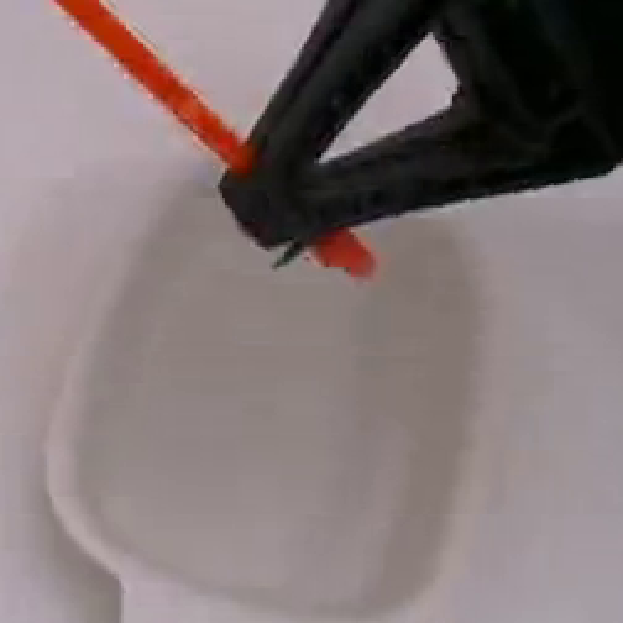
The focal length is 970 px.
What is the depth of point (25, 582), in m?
0.319
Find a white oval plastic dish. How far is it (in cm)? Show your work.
Pixel: (255, 461)
Opposite edges: (53, 418), (473, 485)
Span in the image = √((473 − 53)² + (485 − 418)²) = 425 px
Actual span ≈ 14.5 cm
Depth = focal length × actual span ÷ span in the image = 970 × 14.5 ÷ 425 = 33.1 cm
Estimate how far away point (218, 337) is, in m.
0.390
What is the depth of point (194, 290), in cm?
40.1
